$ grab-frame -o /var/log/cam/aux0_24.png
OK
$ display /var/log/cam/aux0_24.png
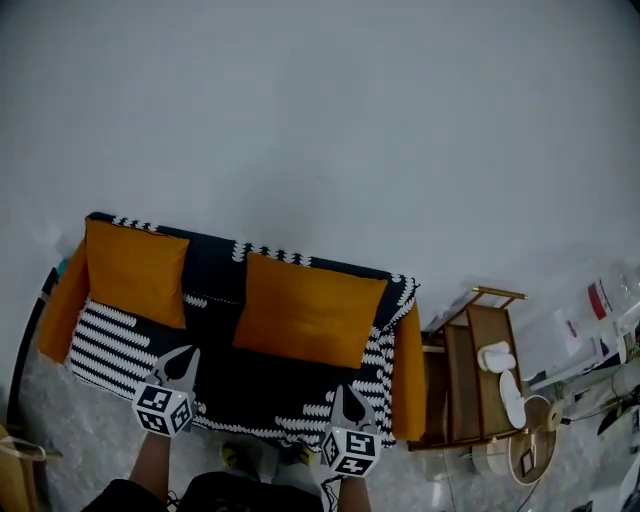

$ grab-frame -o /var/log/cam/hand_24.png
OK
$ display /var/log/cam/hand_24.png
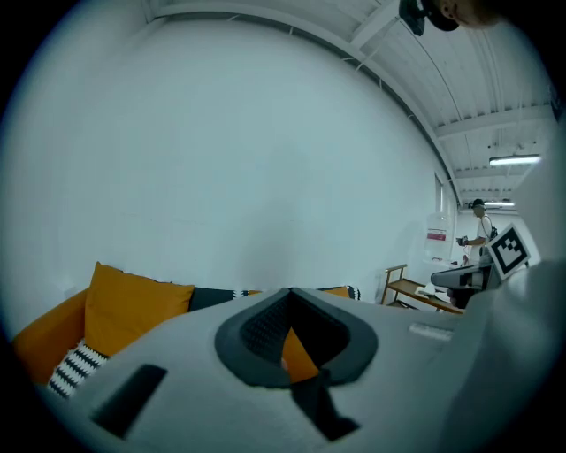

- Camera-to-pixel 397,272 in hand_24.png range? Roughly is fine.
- 0.92 meters
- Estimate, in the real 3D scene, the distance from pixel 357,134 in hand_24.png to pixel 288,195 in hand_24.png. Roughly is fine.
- 0.71 meters
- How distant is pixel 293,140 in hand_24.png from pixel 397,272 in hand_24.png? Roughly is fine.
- 1.31 meters
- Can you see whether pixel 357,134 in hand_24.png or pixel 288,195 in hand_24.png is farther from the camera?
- pixel 357,134 in hand_24.png
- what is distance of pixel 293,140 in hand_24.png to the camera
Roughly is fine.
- 0.63 meters
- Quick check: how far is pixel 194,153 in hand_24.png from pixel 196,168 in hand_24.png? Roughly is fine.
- 0.07 meters
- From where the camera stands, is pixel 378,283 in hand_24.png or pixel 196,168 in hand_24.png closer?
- pixel 196,168 in hand_24.png
